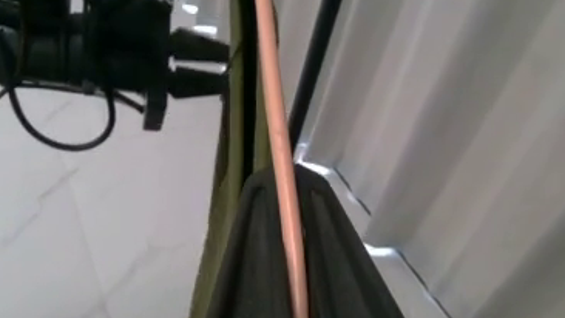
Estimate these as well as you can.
(1) Is the spot at pixel [371, 201] further back in the scene than the spot at pixel [36, 311]?
Solution: yes
(2) Is the spot at pixel [198, 172] further back in the scene than the spot at pixel [155, 258]?
Solution: yes
(3) Is the spot at pixel [206, 14] further back in the scene than the spot at pixel [428, 281]?
Solution: yes
(4) Give the depth of the spot at pixel [522, 76] relative to the camera. Tell me briefly.
Solution: Somewhere near 1.19 m.
(5) How far is the spot at pixel [155, 258] to the spot at pixel [371, 201]? Tell me briefly.
Solution: Around 0.75 m.
(6) Taking depth into account, what's the distance between the spot at pixel [36, 311] and the spot at pixel [522, 76]? Tell me briefly.
Solution: Looks like 1.31 m.
